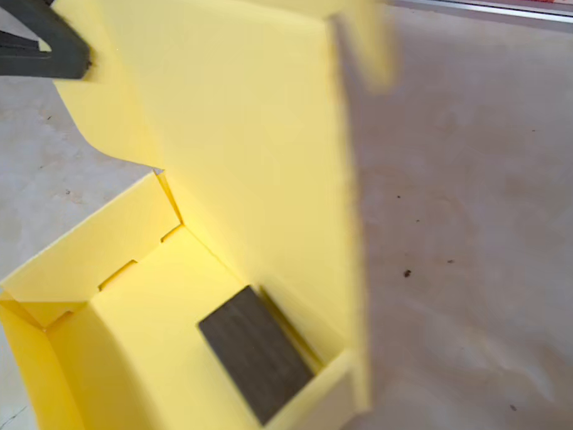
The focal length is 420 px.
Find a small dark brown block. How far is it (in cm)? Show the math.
Location: (268, 370)
Edges: (228, 373), (286, 335)
Apparent span = sqrt((286 - 228)^2 + (373 - 335)^2) = 69 px
Physical span ≈ 3.0 cm
Distance = focal length * physical span / apparent span = 420 * 3.0 / 69 = 18.3 cm
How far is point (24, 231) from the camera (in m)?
0.306
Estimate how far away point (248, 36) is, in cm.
10.2
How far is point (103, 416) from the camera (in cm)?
20.7
